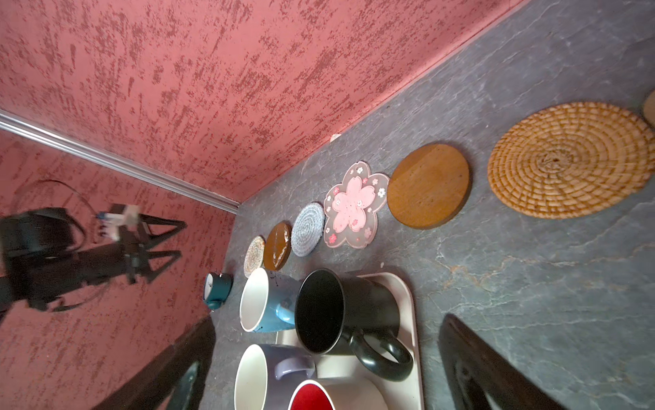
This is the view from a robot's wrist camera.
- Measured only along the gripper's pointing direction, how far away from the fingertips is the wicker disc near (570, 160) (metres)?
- 0.138 m
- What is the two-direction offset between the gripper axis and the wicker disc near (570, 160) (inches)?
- right: 8.7 in and up: 1.0 in
